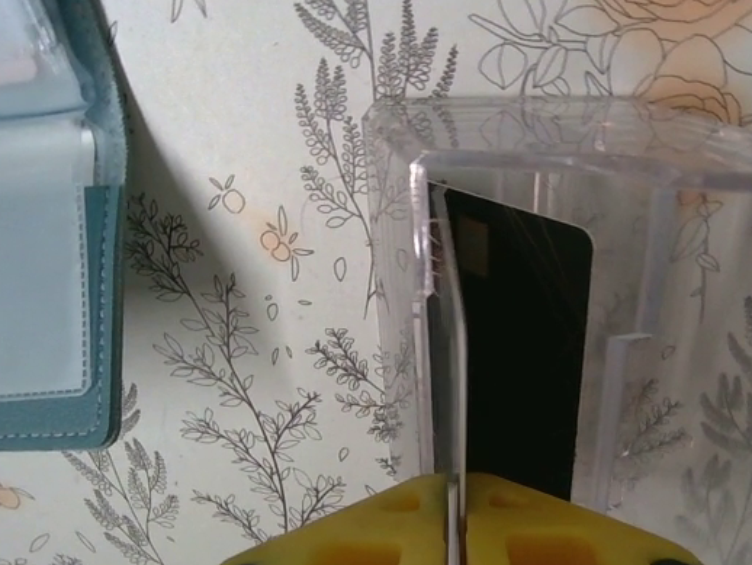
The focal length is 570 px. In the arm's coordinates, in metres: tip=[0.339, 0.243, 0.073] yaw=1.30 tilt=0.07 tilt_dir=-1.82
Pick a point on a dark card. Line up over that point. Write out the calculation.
Dark card: pixel (524, 342)
Going straight down, the gripper lands at: (456, 458)
Gap right in the picture: about 0.011 m
Gap up in the picture: about 0.021 m
Picture right, in the arm's axes = (cos(yaw), sin(yaw)) = (cos(1.30), sin(1.30)) = (0.267, 0.964)
Picture up, in the arm's axes = (-sin(yaw), cos(yaw)) = (-0.964, 0.267)
Move = gap right * picture right + gap up * picture up = 0.011 * (0.267, 0.964) + 0.021 * (-0.964, 0.267) = (-0.017, 0.016) m
New position = tip + move = (0.339, 0.243) + (-0.017, 0.016) = (0.322, 0.259) m
Distance to move = sqrt((-0.017)^2 + 0.016^2) = 0.023 m
Lined up already (within 0.02 m)? 0.023 >= 0.02, so no
